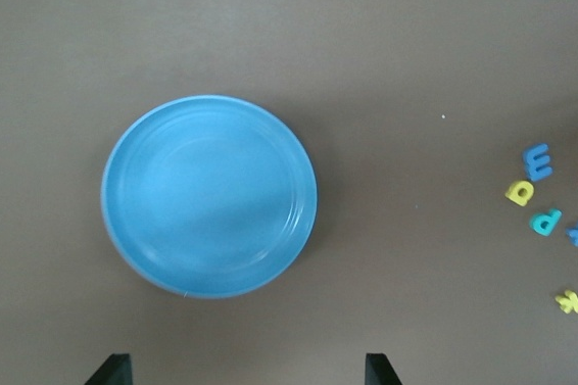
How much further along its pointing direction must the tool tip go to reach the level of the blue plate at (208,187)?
Approx. 221 mm

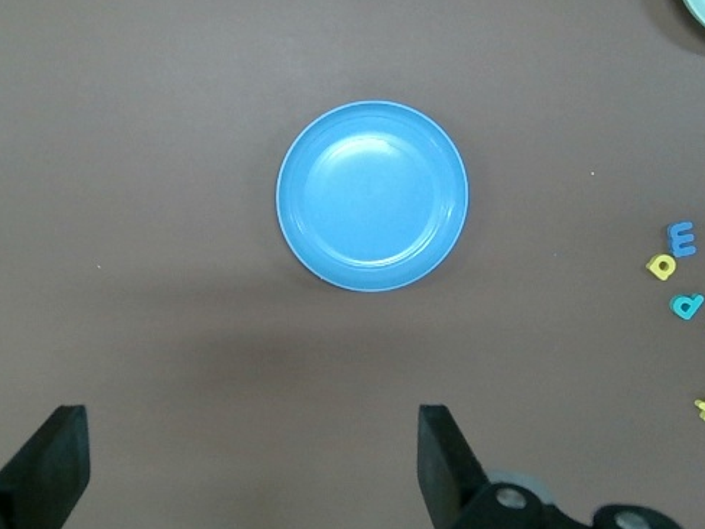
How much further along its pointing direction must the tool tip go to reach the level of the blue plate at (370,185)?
Approx. 431 mm

